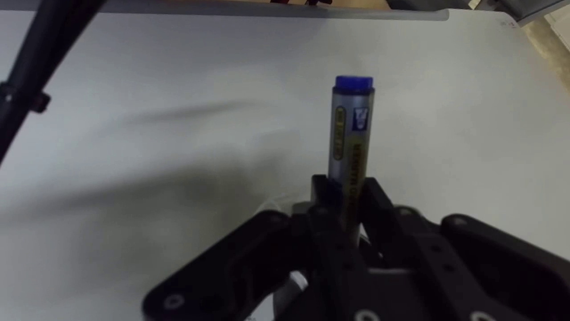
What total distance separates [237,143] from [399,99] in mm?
265

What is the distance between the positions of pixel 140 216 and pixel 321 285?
19.0 cm

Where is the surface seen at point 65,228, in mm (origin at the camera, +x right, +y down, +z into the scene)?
(-145, 43, 214)

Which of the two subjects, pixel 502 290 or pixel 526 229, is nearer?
pixel 502 290

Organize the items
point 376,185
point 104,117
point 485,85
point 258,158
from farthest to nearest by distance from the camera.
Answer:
point 485,85, point 258,158, point 104,117, point 376,185

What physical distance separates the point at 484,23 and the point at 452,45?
210mm

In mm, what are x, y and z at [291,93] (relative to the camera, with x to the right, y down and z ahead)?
(6, -77, 365)

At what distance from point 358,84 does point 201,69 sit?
0.712 feet

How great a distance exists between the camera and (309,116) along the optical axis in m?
0.361

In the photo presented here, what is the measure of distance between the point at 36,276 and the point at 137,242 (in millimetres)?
58

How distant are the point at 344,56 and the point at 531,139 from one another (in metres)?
0.409

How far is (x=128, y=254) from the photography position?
22.4cm

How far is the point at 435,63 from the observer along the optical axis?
1.817ft

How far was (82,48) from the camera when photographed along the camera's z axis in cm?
27.3

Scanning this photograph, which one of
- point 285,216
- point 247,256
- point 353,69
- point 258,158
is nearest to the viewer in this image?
point 247,256

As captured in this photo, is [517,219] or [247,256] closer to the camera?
[247,256]

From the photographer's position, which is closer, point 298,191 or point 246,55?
point 298,191

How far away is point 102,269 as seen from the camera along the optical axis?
0.702 ft

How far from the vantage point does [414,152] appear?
420mm

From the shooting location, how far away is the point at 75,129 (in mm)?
243

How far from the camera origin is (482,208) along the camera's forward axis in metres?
0.433

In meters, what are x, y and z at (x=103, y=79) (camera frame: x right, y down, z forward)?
(-0.151, -0.068, 0.269)

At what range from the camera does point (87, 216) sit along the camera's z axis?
0.732 feet
